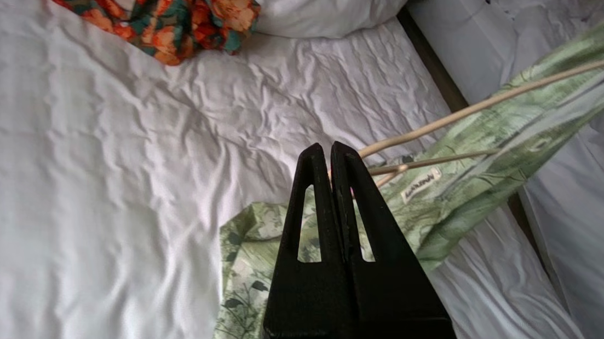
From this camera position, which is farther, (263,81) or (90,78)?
(263,81)

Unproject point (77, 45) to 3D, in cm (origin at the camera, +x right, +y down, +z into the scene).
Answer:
(-39.8, -22.0, 61.4)

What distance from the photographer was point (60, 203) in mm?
475

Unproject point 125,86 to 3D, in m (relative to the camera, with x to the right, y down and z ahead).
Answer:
(-0.311, -0.146, 0.612)

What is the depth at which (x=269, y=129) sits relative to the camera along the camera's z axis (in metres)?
0.702

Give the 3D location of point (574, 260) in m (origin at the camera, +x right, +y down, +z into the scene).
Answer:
(0.908, 0.304, 1.177)

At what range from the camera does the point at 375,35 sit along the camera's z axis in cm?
102.4

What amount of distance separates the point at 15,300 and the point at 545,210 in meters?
1.462

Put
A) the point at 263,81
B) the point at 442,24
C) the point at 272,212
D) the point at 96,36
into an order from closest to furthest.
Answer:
the point at 272,212, the point at 96,36, the point at 263,81, the point at 442,24

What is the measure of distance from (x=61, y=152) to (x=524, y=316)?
86.5cm

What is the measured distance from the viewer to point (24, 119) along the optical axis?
0.513 meters

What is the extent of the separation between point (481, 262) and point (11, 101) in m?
0.875

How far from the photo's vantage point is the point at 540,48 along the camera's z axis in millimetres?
1319

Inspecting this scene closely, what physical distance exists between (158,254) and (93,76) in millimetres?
336

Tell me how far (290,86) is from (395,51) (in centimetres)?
41.5

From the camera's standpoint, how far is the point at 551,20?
1452 millimetres

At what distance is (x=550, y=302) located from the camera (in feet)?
2.424

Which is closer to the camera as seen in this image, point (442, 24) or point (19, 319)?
point (19, 319)

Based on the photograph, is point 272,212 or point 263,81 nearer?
point 272,212

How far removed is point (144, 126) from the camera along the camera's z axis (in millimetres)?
588

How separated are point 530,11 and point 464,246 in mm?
1232

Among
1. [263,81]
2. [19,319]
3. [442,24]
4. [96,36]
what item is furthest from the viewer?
[442,24]

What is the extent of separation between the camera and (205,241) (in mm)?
529
